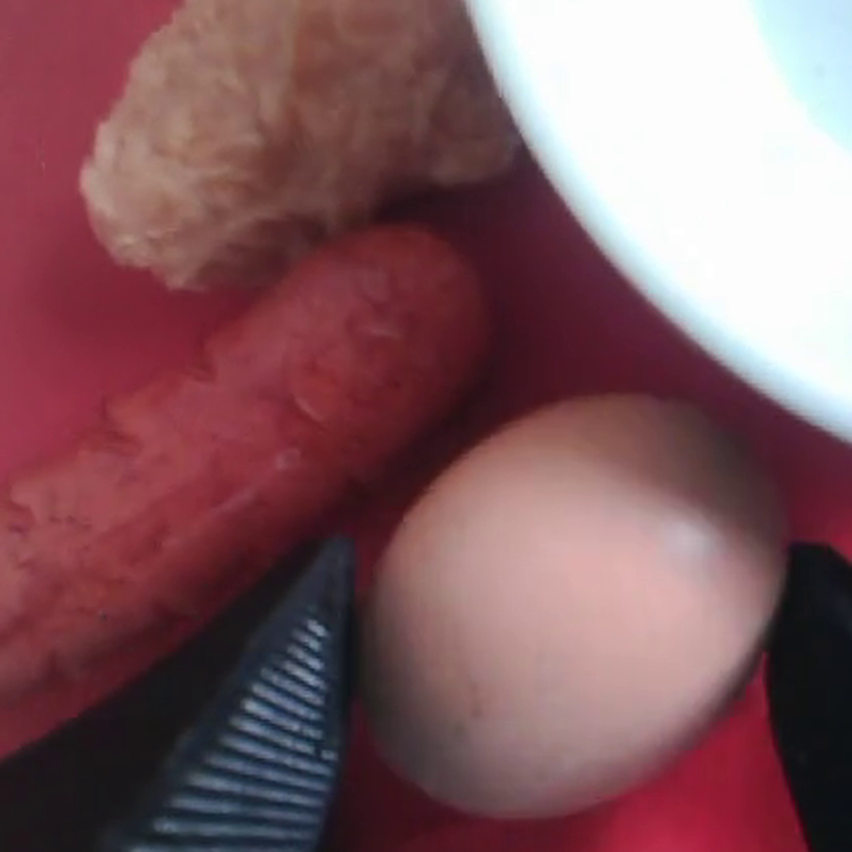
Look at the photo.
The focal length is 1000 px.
Input: After the wrist spins the camera 180 degrees about its viewing axis, where does the red sausage appear, left or right?
Output: right
Input: If the photo were cut along a vertical line running between the red sausage and the brown egg at [573, 596], which piece would hold the red sausage, the right or left one?
Output: left
Input: Which side of the image centre has room free of the brown egg at [573, 596], left or right?
Output: left
